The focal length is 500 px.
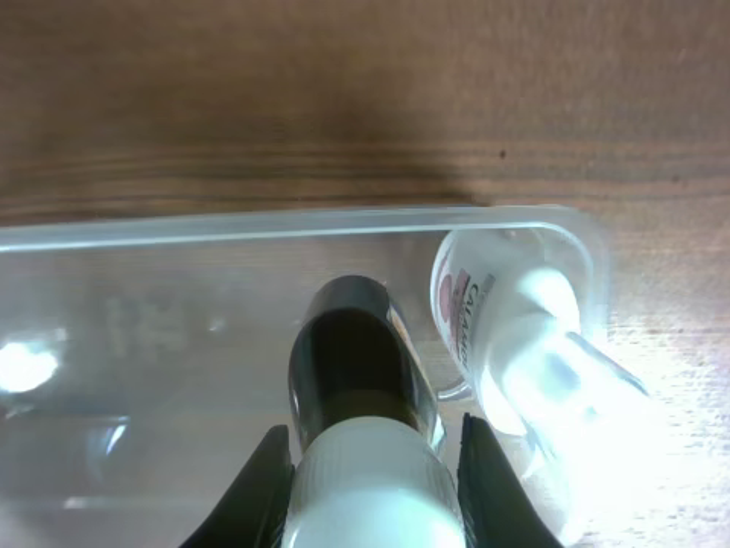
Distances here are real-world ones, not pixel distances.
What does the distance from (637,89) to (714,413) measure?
185 millimetres

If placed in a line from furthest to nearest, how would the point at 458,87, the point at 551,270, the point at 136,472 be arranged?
the point at 136,472 > the point at 458,87 > the point at 551,270

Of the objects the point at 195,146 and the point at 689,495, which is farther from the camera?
the point at 689,495

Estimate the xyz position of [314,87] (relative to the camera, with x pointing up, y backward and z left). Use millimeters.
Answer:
(91, -238, 25)

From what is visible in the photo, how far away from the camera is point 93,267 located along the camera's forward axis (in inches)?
10.25

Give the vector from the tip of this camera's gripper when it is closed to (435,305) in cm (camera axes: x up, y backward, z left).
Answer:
(1.9, -15.1, -3.9)

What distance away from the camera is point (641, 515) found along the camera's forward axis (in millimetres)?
301

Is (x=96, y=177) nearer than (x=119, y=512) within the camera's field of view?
Yes

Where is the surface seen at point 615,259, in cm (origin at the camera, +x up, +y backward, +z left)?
(0.8, -26.0, -12.9)

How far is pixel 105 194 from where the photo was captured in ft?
0.824

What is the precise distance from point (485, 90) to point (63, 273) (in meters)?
0.240

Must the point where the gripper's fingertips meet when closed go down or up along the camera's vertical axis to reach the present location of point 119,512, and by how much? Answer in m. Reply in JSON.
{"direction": "down", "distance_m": 0.114}

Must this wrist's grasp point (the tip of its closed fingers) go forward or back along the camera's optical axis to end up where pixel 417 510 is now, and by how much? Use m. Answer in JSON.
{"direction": "back", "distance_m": 0.029}

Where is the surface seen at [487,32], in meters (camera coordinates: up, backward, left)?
(0.113, -0.232, -0.057)

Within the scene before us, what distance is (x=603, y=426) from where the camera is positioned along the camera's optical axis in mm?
133

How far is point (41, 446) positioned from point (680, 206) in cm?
38.2

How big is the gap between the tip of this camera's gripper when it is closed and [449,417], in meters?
0.201

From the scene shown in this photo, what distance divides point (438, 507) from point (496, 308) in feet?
0.354

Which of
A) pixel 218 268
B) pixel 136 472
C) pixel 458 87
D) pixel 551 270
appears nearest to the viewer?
pixel 551 270

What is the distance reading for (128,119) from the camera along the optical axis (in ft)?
0.794

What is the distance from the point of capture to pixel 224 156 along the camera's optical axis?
24.7 cm

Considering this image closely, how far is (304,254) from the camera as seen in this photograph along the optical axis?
259mm

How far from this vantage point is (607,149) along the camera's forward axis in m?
0.246

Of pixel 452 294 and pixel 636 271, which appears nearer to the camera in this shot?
pixel 452 294

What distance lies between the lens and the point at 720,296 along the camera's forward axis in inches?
10.45

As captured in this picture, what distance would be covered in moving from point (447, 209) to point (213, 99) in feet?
0.423

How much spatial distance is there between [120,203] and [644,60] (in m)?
0.267
